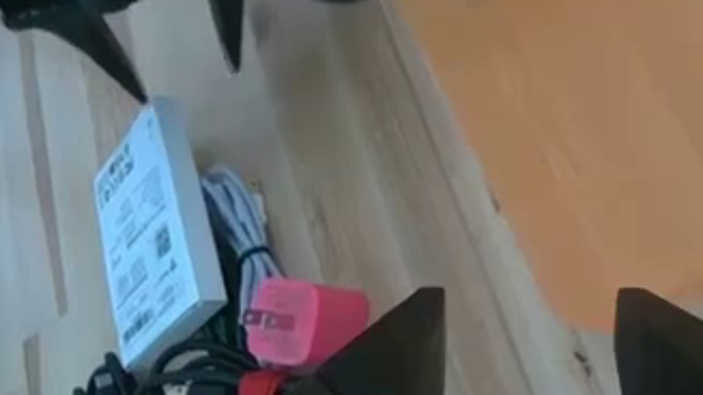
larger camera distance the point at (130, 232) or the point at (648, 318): point at (130, 232)
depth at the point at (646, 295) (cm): 9.8
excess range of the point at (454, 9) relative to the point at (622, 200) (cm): 6.5
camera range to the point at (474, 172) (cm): 30.1
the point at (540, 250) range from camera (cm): 27.6
